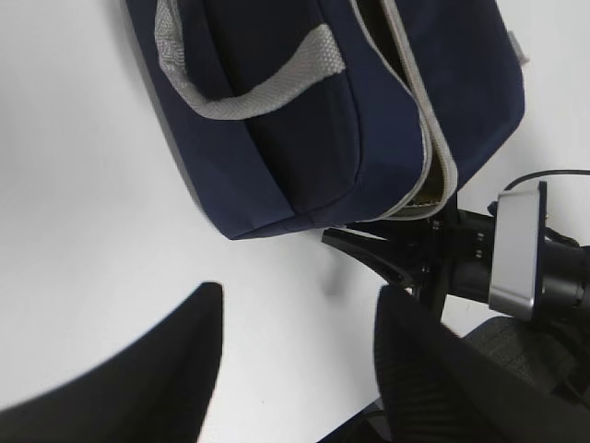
- Depth of the navy lunch bag near (316, 113) from the viewer? I need it in metres.
- 0.202 m
- Side offset from my fingertips to the navy lunch bag near (316, 113)? I need it in metres.
- right: 0.007 m
